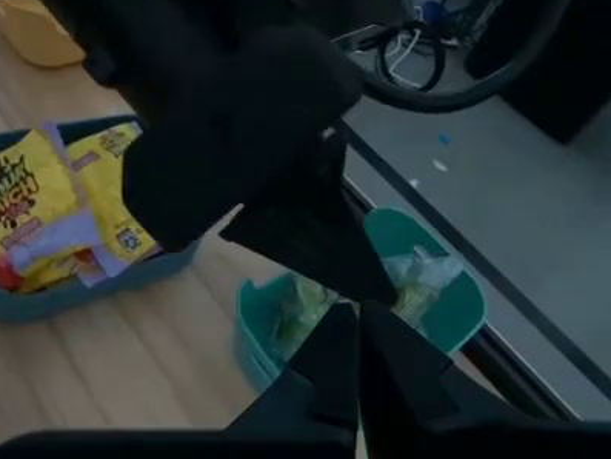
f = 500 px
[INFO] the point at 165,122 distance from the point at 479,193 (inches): 73
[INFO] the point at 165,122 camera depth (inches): 5
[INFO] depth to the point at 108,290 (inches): 12
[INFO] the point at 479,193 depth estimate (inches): 73
